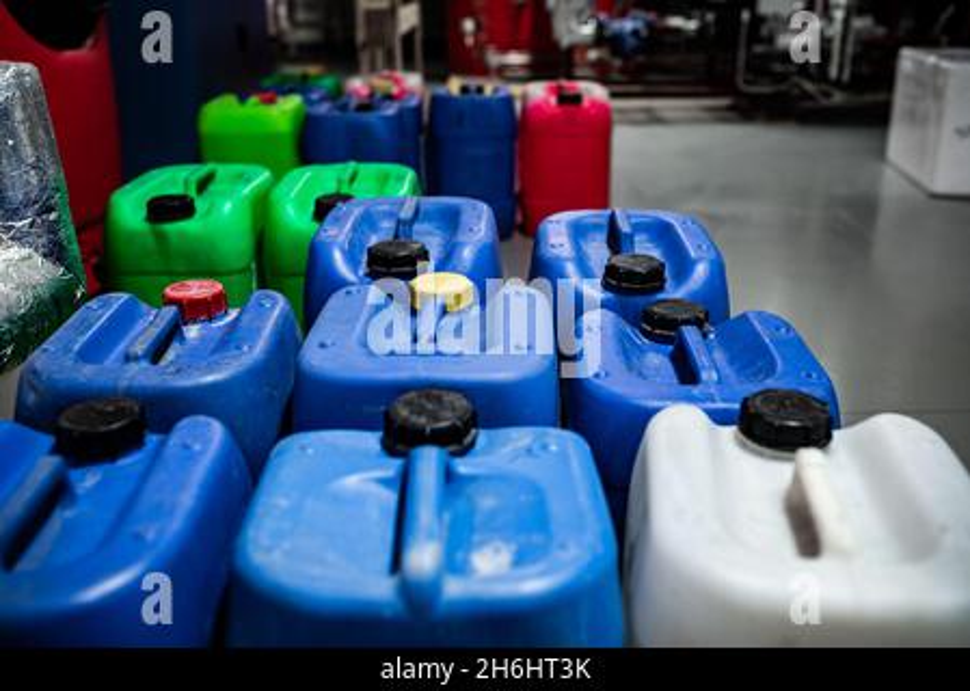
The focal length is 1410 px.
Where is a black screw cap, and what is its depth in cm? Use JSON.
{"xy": [430, 422], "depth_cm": 123.3}
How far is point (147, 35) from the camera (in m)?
2.936
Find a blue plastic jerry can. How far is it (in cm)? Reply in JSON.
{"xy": [426, 536], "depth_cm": 110.4}
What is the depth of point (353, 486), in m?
1.196
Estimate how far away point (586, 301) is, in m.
1.585
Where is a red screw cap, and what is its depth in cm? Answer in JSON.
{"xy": [197, 299], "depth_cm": 151.8}
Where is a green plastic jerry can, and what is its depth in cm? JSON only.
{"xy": [186, 229], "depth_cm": 196.8}
